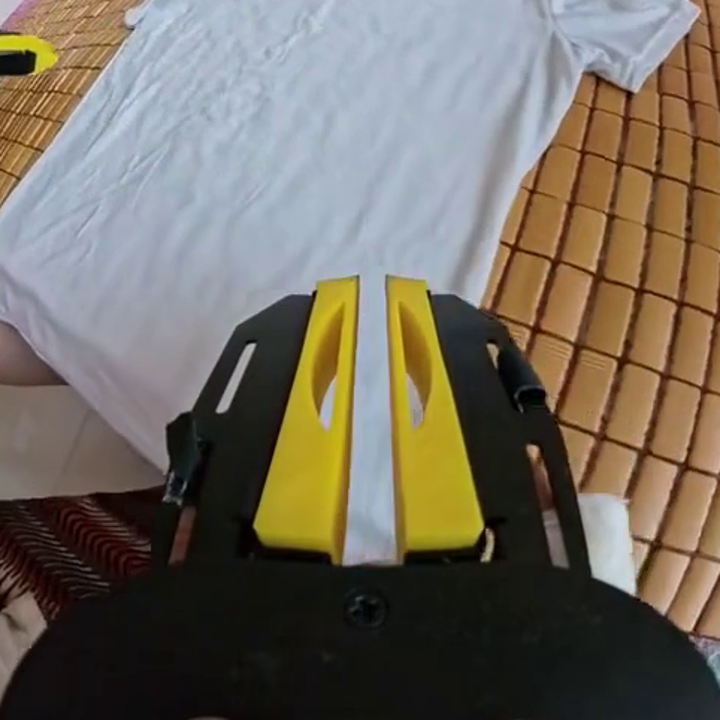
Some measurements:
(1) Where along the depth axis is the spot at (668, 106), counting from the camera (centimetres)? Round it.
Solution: 21
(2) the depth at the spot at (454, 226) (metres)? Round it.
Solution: 0.24
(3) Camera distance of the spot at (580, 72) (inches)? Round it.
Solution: 9
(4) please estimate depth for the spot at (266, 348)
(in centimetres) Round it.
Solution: 9
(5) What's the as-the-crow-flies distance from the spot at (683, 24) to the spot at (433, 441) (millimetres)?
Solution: 427
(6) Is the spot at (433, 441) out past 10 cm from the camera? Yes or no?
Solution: no
